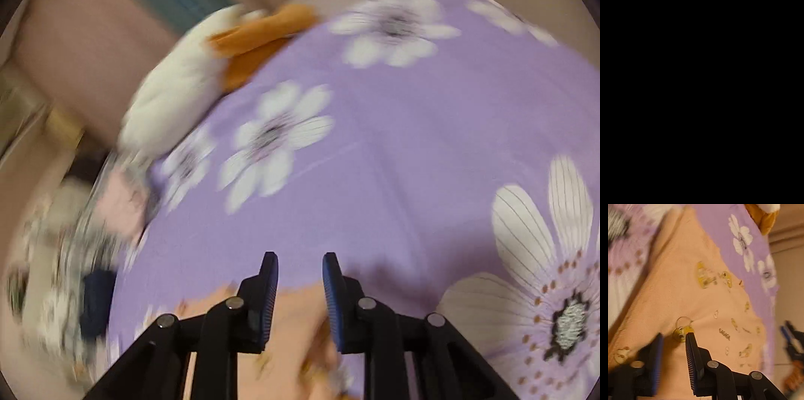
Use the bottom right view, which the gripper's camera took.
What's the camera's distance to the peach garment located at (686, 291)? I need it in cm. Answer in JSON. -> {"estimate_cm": 16.1}
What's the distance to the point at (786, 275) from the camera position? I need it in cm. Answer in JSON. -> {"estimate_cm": 154.2}
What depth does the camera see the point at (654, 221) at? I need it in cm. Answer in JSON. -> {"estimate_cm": 15.7}
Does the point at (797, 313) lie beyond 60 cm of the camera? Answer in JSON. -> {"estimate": true}
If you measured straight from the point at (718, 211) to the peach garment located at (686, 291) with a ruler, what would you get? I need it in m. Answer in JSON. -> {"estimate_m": 0.372}
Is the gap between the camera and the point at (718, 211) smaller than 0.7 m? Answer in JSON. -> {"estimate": true}
